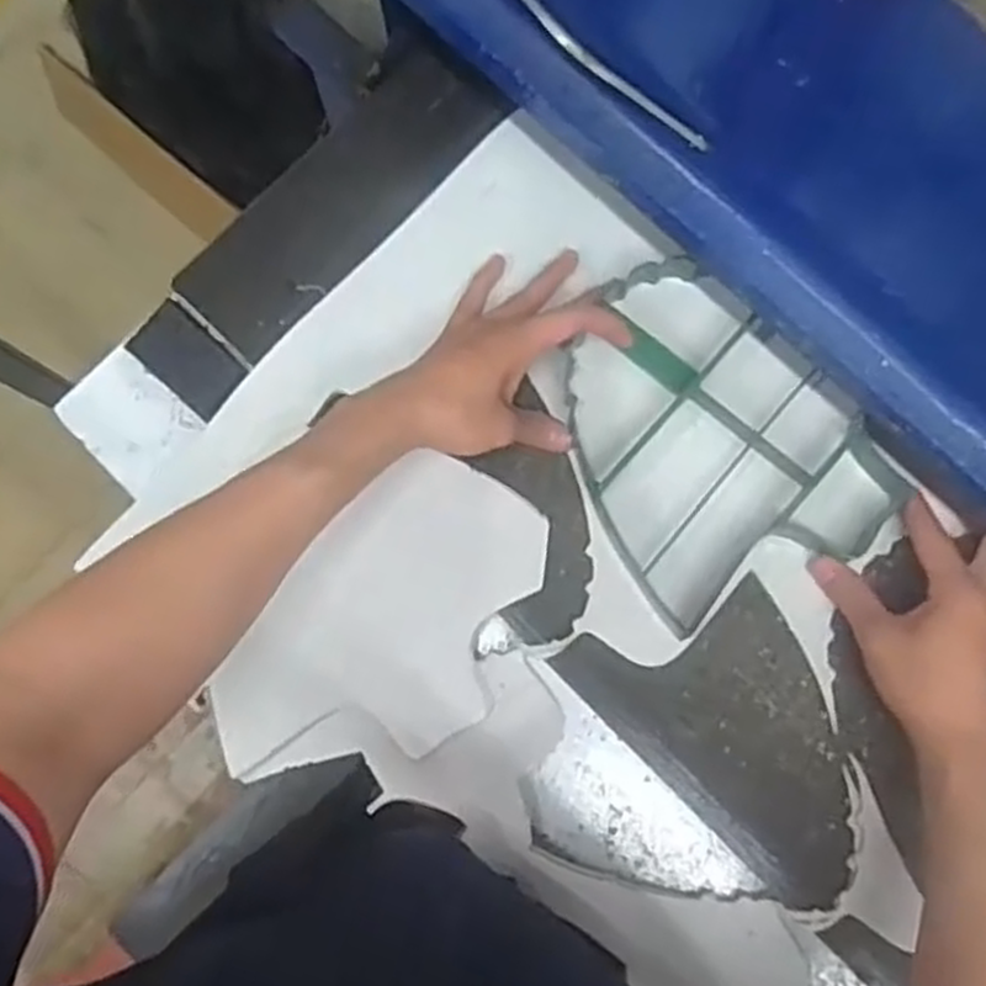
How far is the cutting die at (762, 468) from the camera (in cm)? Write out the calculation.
Opposite edges: (636, 267), (854, 558)
Physical size ≈ 22.5 cm
Size in the image = sqrt((854 - 636)^2 + (558 - 267)^2) = 364 px
Focal length ≈ 940 px
Distance = focal length * physical size / size in the image = 940 * 22.5 / 364 = 58.1 cm
